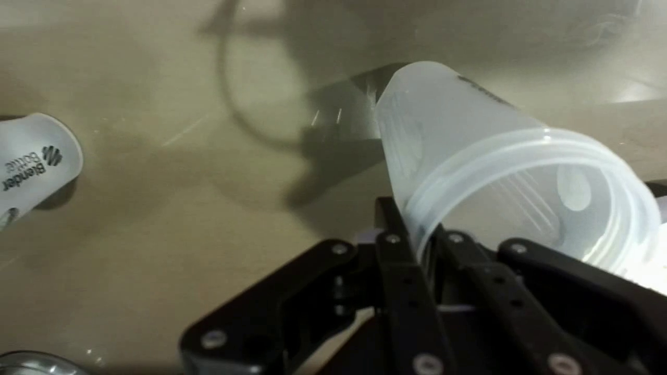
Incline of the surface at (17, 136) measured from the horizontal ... 86 deg
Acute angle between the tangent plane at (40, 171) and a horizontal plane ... 86 deg
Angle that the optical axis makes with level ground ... 63 deg
